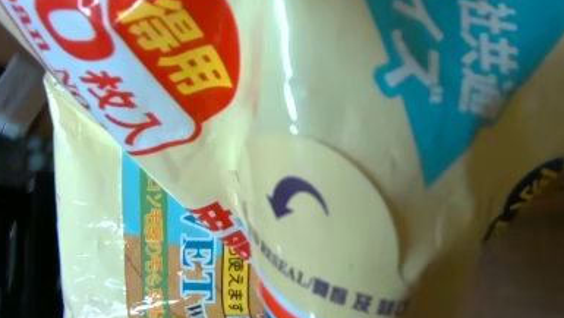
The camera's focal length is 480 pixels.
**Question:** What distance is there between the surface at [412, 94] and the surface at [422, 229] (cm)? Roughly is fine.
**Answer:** 2 cm

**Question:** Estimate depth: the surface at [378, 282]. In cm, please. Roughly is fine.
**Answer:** 6 cm

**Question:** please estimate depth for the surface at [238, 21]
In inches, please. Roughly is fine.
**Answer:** 3 in

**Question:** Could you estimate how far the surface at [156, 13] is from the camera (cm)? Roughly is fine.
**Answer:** 8 cm

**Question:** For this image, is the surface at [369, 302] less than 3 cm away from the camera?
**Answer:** No

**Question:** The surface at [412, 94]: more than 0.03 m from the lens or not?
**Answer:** Yes

